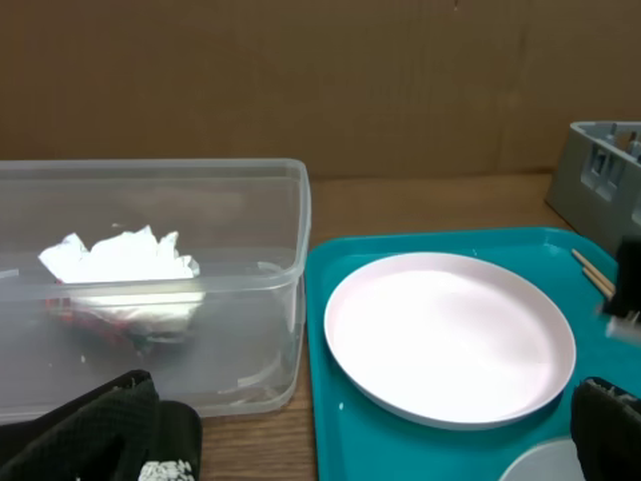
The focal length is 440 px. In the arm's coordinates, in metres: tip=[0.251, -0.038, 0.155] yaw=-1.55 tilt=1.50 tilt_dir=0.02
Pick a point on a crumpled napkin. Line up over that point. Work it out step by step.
Crumpled napkin: at (119, 254)
Going straight down, the gripper lands: below the image
Error right in the image ≈ -0.184 m
Error up in the image ≈ 0.212 m
Image right, in the arm's axes = (cos(yaw), sin(yaw)) = (cos(-1.55), sin(-1.55)) = (0.021, -1.000)
Image up, in the arm's axes = (-sin(yaw), cos(yaw)) = (1.000, 0.021)
Move = error right × image right + error up × image up = -0.184 × (0.021, -1.000) + 0.212 × (1.000, 0.021) = (0.208, 0.188) m
Target = tip + move = (0.251, -0.038) + (0.208, 0.188) = (0.459, 0.150) m
Distance to move = √(0.208² + 0.188²) = 0.280 m
Lined up before moving (within 0.02 m)? 0.280 ≥ 0.02, so no
